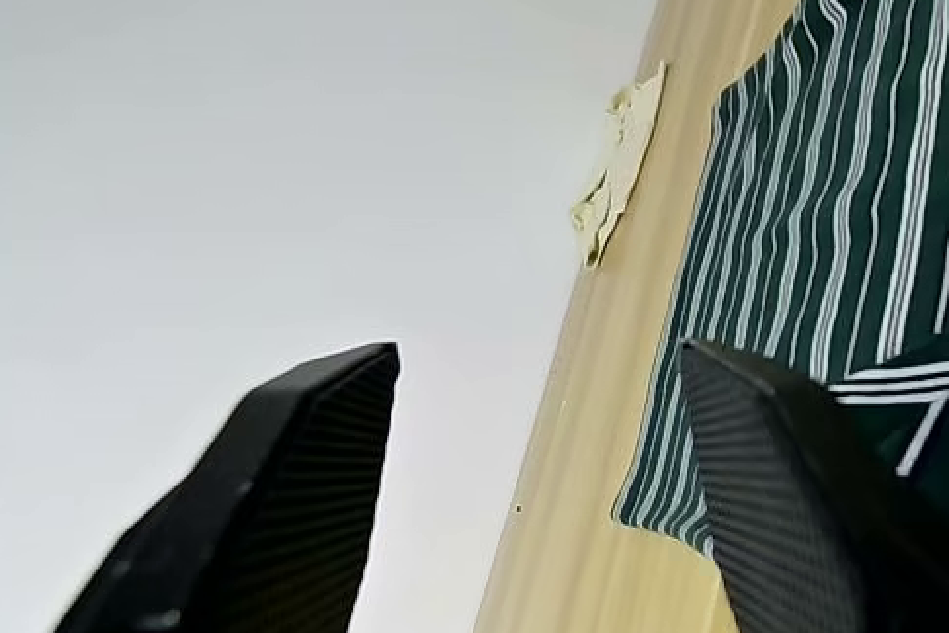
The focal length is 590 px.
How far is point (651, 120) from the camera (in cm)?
63.0
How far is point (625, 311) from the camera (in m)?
0.505
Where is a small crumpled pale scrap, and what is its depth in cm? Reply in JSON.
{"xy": [614, 161], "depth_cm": 73.2}
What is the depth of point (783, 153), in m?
0.308
